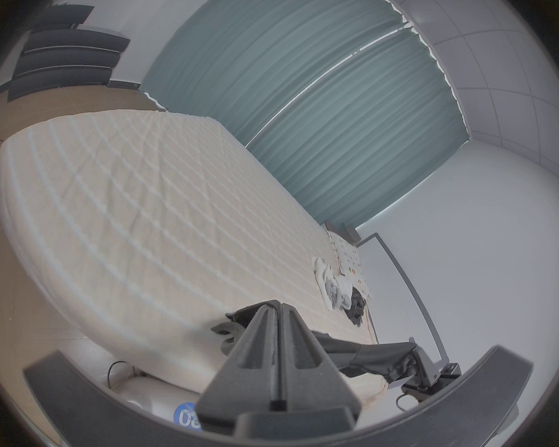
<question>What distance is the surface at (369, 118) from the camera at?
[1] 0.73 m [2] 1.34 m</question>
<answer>2</answer>
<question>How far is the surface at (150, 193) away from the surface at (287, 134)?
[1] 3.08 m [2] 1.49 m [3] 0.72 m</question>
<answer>2</answer>
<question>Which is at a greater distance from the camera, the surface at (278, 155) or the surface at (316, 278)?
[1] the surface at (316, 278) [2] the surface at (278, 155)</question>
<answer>2</answer>
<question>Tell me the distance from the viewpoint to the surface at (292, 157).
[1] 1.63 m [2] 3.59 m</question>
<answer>1</answer>
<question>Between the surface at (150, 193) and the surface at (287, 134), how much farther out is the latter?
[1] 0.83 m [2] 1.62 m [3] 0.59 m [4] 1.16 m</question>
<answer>4</answer>
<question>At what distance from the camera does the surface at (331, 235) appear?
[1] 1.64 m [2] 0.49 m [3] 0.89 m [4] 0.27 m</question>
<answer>1</answer>
